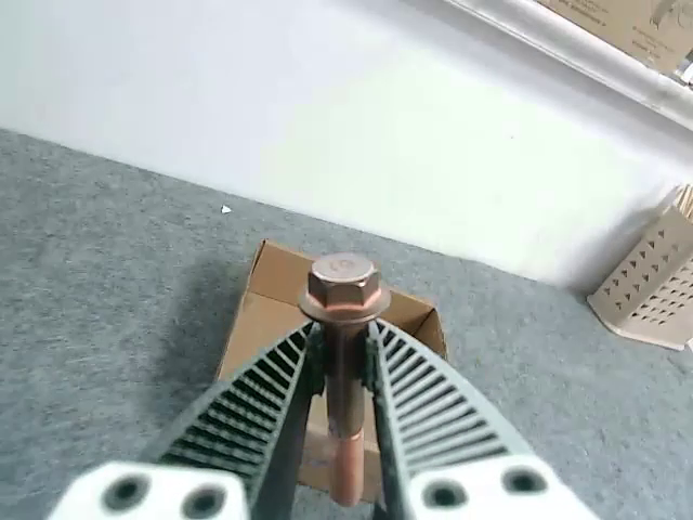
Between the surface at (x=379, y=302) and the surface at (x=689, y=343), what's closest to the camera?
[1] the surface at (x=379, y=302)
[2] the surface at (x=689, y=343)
1

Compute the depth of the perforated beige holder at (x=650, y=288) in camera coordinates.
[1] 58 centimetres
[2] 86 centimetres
1

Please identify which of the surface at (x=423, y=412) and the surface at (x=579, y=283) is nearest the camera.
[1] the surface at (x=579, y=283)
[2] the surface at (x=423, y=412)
2

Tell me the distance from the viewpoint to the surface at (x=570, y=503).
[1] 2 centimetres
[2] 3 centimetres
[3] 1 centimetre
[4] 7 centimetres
4

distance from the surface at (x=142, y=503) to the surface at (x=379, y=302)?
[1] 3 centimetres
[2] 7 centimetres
2

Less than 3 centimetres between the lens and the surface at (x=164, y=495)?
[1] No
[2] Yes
1

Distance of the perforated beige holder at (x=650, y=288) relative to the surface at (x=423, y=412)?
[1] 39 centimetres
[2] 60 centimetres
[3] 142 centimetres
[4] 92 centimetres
2

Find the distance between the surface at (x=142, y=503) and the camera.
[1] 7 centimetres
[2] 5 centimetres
1

